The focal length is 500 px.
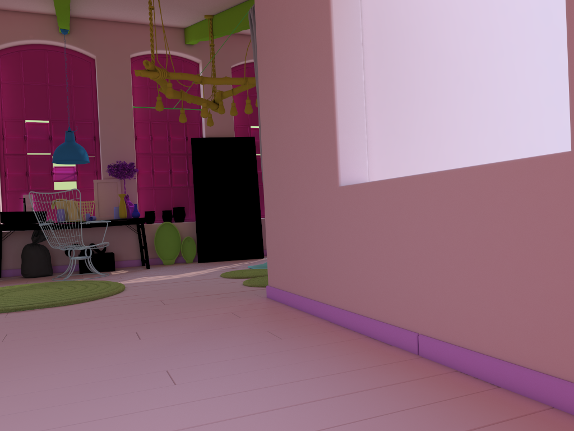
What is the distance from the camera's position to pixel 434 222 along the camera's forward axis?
94.9 inches

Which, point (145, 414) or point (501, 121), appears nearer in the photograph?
point (145, 414)

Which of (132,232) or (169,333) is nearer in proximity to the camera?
(169,333)

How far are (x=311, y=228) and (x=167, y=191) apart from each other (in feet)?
18.8

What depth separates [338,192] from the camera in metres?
3.27

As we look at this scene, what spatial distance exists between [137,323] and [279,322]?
3.54 ft

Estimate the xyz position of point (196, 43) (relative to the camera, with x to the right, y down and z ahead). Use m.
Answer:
(-1.55, -3.05, 8.53)

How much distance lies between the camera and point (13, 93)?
7942 mm

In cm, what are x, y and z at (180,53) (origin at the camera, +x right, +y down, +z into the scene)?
(-189, -297, 881)

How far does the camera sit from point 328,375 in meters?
2.32

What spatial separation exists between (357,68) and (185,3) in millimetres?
3714

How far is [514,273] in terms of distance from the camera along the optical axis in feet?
6.50

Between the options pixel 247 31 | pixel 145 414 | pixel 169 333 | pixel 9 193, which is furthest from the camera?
pixel 247 31

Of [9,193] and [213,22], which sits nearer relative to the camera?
[213,22]

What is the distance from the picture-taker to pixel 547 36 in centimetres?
414

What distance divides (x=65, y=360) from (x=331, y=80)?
2351 mm

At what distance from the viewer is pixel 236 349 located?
9.34 feet

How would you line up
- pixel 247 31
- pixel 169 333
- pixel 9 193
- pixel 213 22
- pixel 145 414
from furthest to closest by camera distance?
pixel 247 31 > pixel 9 193 > pixel 213 22 > pixel 169 333 > pixel 145 414

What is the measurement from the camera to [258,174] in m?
9.55

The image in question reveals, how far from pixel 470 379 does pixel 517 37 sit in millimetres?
3024

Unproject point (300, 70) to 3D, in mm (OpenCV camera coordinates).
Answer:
(99, -1128, 3721)

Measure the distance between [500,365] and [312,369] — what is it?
2.77ft

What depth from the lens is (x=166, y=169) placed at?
8.87 m
